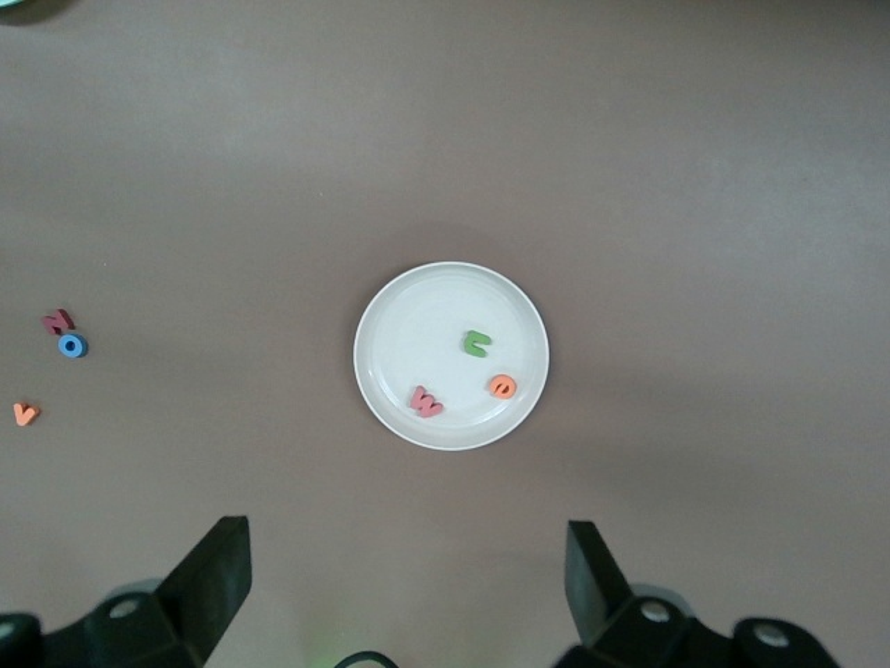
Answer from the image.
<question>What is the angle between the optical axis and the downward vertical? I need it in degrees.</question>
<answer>12</answer>
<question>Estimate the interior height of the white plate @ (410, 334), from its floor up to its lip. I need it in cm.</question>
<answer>1.7</answer>
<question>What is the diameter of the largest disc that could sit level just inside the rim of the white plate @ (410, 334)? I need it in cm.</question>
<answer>18.8</answer>
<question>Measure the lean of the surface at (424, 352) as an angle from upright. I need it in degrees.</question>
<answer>88</answer>
